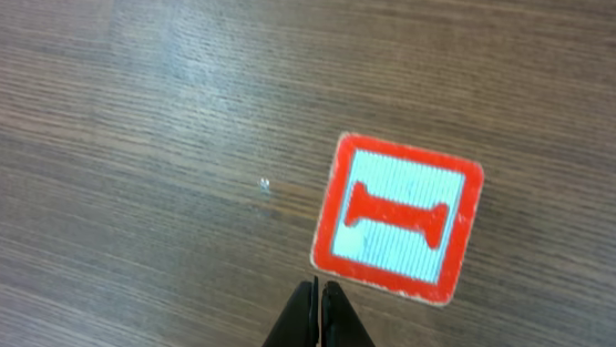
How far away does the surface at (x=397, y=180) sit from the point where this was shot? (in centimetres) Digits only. 7.3
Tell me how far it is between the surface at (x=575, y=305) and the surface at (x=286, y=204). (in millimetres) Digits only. 130
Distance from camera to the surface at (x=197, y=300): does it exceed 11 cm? Yes.
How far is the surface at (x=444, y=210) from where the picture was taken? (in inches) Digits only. 2.8
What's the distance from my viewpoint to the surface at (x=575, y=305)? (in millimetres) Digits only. 145
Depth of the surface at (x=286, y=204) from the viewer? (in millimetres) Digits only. 173
